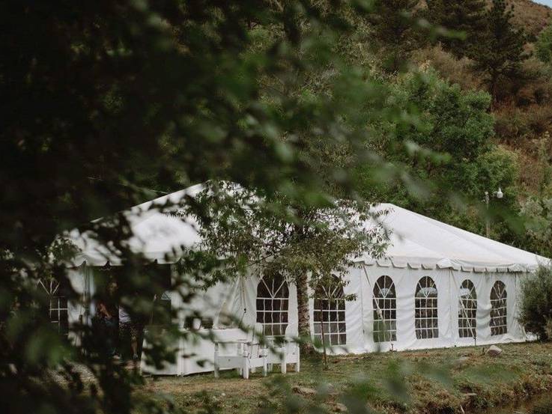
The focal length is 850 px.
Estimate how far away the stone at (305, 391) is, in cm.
1054.7
